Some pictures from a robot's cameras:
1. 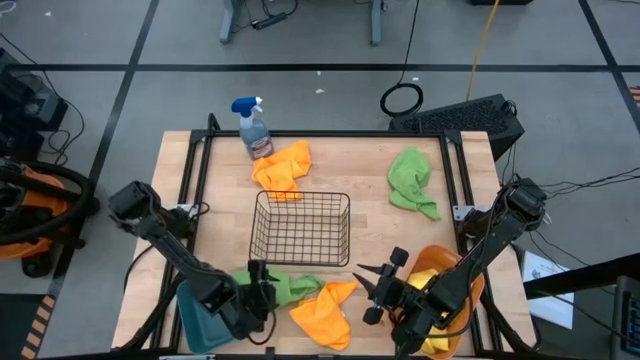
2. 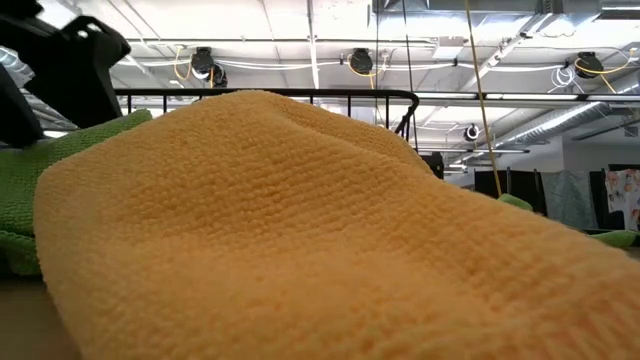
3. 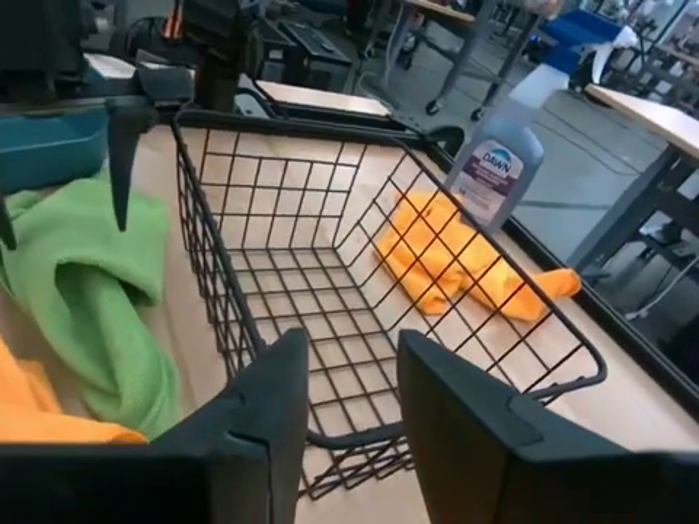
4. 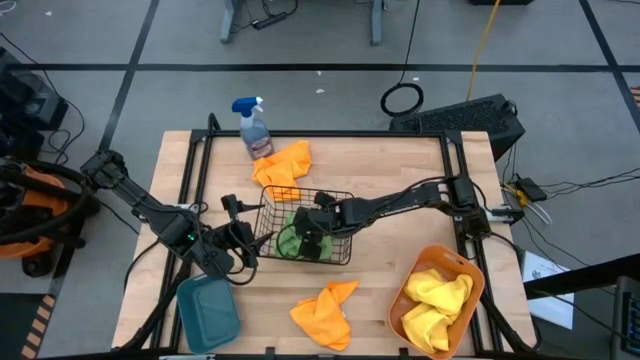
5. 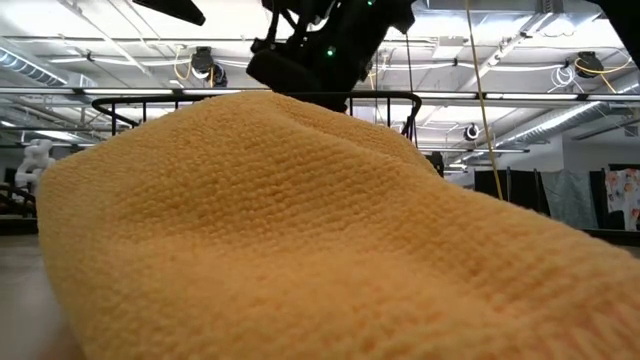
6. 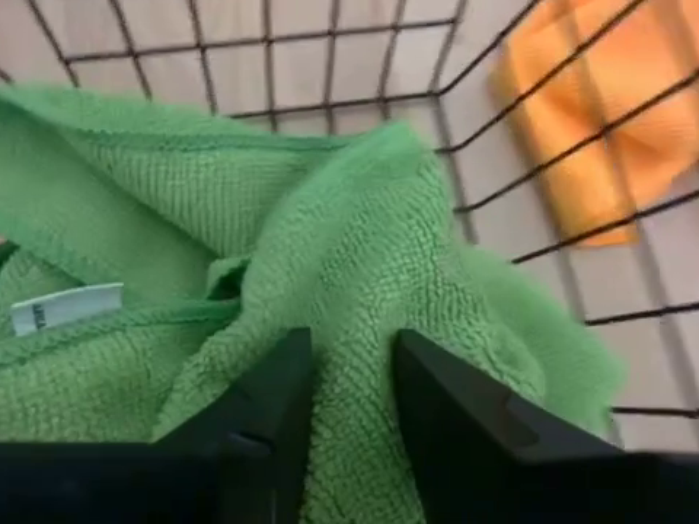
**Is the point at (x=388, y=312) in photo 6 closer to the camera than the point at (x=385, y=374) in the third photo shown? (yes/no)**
Yes

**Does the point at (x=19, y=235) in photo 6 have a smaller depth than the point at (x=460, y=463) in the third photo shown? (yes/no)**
No

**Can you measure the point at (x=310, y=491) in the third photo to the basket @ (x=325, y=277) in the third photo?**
8.2 inches

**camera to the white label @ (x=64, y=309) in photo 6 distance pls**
4.2 inches

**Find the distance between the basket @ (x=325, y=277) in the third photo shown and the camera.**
17.8 inches

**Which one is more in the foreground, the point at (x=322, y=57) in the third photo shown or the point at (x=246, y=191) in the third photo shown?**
The point at (x=246, y=191) in the third photo shown

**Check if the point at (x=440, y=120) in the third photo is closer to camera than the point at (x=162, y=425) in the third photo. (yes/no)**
No

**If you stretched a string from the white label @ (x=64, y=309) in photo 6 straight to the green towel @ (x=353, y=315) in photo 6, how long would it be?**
2.7 inches

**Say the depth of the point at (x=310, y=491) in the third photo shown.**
11.2 inches

